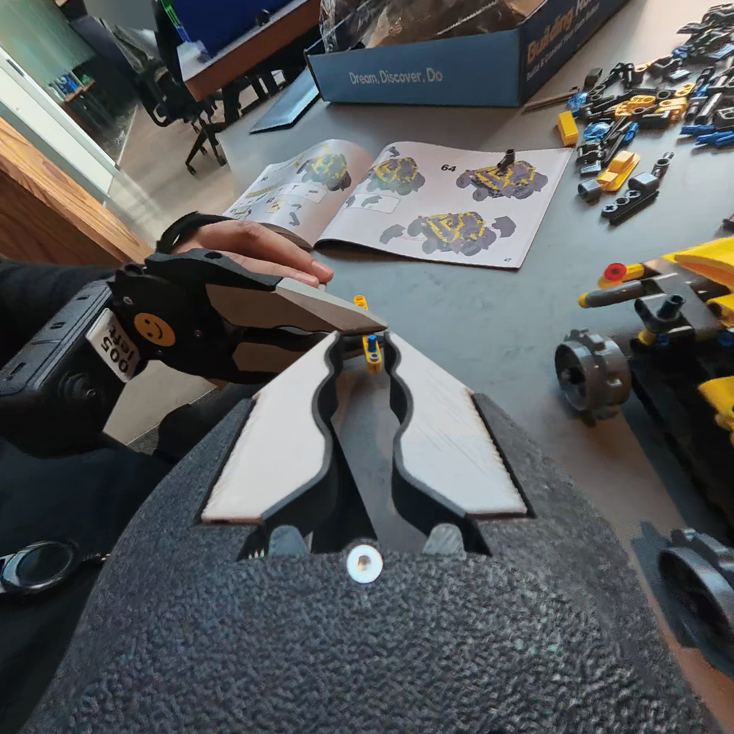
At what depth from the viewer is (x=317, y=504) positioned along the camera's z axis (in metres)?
0.070

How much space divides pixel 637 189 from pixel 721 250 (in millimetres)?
101

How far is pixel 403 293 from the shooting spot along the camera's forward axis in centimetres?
22.5

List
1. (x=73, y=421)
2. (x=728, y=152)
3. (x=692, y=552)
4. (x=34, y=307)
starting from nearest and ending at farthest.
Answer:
(x=692, y=552), (x=73, y=421), (x=728, y=152), (x=34, y=307)

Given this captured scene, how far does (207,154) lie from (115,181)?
1.715m

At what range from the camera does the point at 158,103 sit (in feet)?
8.016

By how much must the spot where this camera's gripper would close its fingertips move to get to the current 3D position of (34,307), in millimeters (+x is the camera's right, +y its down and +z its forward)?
(-277, -35, 104)

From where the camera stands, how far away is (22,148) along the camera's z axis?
63.8cm

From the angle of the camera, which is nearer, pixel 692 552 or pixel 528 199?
pixel 692 552

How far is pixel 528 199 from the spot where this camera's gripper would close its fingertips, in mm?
177

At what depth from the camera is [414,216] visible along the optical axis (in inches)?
10.03

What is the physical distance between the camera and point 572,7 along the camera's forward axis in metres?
0.262

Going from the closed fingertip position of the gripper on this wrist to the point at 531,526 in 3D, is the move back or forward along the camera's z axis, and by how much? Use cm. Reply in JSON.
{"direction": "back", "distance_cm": 9.1}

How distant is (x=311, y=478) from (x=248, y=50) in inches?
30.68

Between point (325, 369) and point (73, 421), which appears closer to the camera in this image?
point (325, 369)

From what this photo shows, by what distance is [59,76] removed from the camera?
4.130 metres

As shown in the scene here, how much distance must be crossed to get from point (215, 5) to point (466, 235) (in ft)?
2.422

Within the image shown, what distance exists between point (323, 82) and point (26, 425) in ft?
1.723

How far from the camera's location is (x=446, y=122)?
322 mm

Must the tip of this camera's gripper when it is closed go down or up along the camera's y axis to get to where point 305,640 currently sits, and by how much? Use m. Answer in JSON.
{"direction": "down", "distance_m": 0.052}

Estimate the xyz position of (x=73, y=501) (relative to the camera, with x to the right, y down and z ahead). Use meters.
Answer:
(-0.196, 0.090, 0.206)

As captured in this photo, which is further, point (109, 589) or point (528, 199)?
point (528, 199)

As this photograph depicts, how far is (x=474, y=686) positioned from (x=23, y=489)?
29.3 cm

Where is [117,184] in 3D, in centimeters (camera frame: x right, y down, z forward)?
(-299.2, -218.5, 369.4)

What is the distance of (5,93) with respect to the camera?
2.938m

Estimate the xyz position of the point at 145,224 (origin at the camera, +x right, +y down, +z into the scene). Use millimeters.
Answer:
(-1930, -1242, 2678)

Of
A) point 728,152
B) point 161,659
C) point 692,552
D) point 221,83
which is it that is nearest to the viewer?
point 161,659
